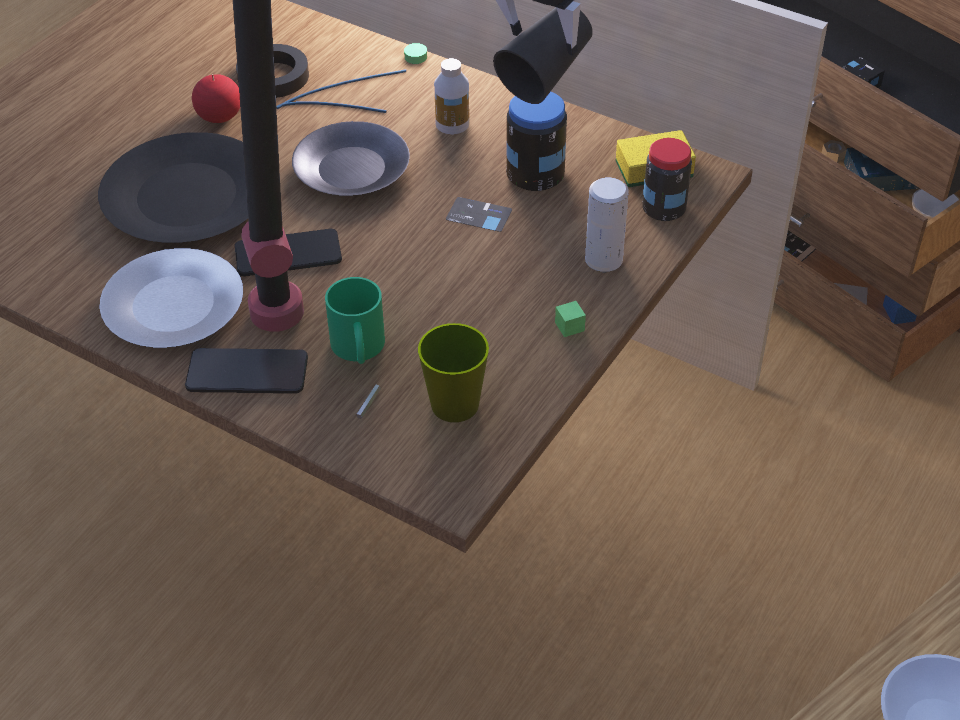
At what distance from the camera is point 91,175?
2214 millimetres

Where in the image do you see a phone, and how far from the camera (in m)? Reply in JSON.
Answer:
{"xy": [247, 370], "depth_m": 1.923}

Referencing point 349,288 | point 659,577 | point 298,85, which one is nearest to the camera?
point 349,288

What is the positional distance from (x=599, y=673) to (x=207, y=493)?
779mm

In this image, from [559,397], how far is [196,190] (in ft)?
2.191

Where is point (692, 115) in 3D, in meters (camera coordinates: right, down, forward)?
(0.355, -0.408, 2.452)

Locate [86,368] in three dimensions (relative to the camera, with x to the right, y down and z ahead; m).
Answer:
(-0.764, 0.017, 2.851)

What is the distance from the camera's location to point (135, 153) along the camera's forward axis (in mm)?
2219

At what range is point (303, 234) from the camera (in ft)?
6.909

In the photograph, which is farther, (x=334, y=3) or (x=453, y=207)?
(x=334, y=3)

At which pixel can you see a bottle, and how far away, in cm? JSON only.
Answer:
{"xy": [451, 98], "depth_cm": 222.7}

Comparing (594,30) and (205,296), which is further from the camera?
(594,30)

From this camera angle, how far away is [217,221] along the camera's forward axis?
2127mm

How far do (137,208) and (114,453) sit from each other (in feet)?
2.289

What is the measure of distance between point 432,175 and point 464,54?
1.710 feet

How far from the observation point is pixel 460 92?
7.295ft

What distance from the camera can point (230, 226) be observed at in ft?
6.893

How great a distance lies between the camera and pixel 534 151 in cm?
212.0

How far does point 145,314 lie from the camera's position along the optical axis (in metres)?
2.002
